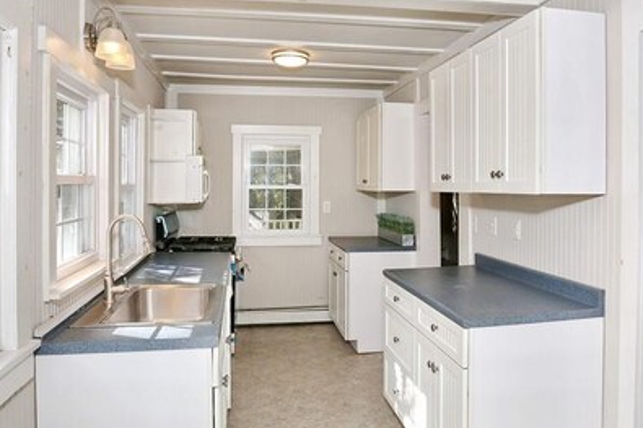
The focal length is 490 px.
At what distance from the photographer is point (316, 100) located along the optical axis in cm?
515

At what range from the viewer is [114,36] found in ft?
7.50

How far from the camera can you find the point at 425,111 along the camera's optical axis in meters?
4.16

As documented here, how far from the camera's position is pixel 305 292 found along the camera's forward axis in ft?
17.2

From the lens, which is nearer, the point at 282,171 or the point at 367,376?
the point at 367,376

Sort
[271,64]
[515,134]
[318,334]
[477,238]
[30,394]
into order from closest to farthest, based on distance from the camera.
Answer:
1. [30,394]
2. [515,134]
3. [477,238]
4. [271,64]
5. [318,334]

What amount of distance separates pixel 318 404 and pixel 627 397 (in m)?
1.94

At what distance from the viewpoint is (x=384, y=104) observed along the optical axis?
14.0 feet

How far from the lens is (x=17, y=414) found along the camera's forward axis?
1.73 meters

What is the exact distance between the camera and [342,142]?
17.2 ft

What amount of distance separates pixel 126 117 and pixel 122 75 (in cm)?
37

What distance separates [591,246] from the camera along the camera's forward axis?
7.11ft

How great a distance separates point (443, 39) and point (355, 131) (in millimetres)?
1948

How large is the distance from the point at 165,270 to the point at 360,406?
1.55 meters

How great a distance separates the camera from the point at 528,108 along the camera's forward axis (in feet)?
6.77

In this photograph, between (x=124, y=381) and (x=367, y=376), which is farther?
(x=367, y=376)

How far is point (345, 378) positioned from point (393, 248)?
120cm

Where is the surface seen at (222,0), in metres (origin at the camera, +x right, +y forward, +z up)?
(-0.54, 2.70, 1.18)

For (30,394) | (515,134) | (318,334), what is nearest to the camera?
(30,394)

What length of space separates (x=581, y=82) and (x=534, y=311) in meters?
1.01

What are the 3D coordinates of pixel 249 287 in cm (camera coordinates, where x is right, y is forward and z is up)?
(-72, 518, -74)

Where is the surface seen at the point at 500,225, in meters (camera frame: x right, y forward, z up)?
(1.12, 3.03, -0.07)

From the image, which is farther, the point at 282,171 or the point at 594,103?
the point at 282,171
